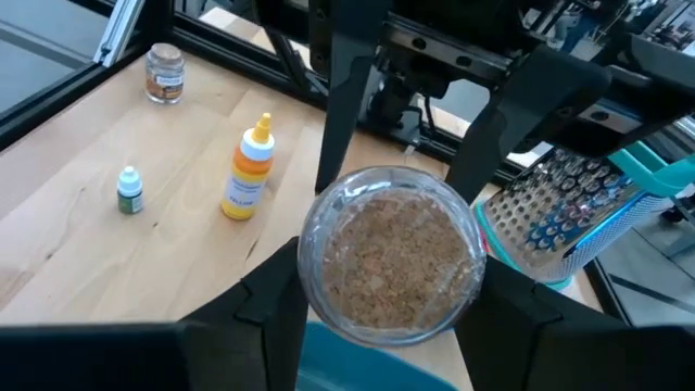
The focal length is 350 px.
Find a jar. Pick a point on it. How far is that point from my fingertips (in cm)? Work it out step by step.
Where the fingertips would meet: pixel (380, 253), depth ≈ 10.9 cm
Jar: pixel (165, 58), depth ≈ 39.3 cm
Forward = object depth - fingertip depth = 39.3 - 10.9 = 28.4 cm
Right of the fingertips ≈ -21.3 cm
Down from the fingertips ≈ -17.0 cm
Total distance = √(forward² + right² + down²) = √(28.4² + (-21.3)² + (-17.0)²) = 39.4 cm
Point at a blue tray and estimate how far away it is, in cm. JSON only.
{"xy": [341, 367], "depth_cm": 27.2}
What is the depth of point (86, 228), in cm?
29.1
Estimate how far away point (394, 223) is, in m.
0.068
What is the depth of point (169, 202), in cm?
33.9
